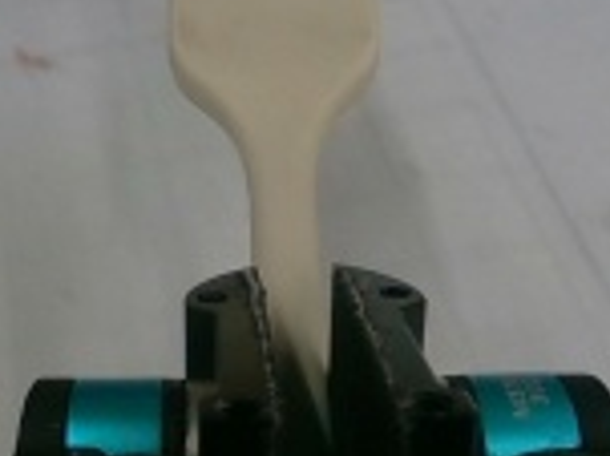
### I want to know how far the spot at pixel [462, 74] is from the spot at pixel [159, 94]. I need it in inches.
Approximately 2.7 inches

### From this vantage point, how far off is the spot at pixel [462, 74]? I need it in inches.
Approximately 8.3 inches

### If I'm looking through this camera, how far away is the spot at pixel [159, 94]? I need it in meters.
Approximately 0.204 meters

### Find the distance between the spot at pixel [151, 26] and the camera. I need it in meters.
Approximately 0.218 meters

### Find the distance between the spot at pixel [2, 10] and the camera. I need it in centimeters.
Approximately 22.0 centimeters

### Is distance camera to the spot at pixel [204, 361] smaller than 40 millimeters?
No

